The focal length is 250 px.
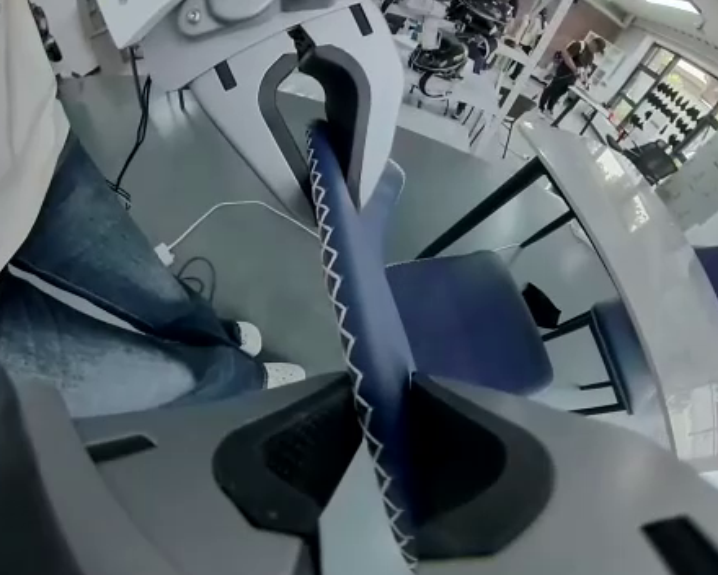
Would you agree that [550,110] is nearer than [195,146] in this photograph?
No

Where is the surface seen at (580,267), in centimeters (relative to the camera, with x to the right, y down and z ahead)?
(139.5, -9.0, 119.9)

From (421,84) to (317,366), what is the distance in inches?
63.84

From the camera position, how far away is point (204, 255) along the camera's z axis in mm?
984

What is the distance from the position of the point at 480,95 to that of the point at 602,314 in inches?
59.13

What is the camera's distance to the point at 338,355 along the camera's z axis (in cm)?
94.6

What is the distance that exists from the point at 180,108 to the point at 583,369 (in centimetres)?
296.1

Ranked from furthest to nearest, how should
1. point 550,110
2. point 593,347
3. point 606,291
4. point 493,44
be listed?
point 550,110
point 606,291
point 593,347
point 493,44

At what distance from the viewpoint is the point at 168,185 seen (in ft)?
3.54

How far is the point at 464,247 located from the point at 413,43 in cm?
200.4

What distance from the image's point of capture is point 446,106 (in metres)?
2.13

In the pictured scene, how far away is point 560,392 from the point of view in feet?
2.98

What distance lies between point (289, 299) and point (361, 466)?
666 mm

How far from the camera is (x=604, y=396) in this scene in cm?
89.9

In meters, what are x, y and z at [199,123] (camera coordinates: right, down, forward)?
(-1.054, -0.997, 1.252)

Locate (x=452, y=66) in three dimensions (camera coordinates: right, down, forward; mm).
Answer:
(565, -1406, 1124)

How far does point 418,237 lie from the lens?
45.64 inches

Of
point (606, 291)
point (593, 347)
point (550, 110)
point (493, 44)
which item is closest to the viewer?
point (493, 44)

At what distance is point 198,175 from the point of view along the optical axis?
1118 mm

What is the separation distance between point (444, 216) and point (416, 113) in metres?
1.30

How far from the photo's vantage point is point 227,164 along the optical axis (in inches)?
45.87

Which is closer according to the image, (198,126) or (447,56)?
(447,56)
